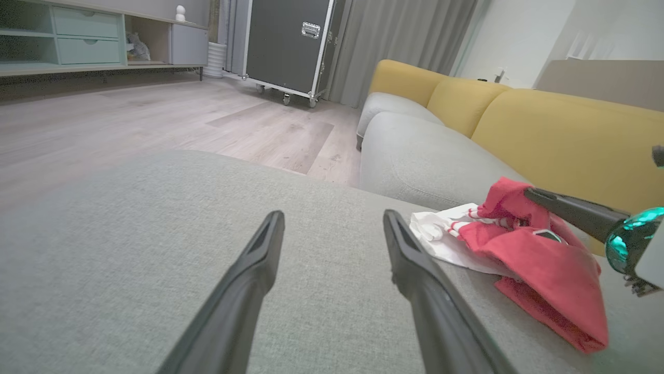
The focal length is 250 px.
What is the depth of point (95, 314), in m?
0.163
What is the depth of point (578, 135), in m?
0.798
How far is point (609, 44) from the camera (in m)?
1.335
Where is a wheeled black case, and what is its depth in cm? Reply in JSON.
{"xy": [290, 47], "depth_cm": 223.5}
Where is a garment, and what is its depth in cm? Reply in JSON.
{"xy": [523, 249], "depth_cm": 22.8}
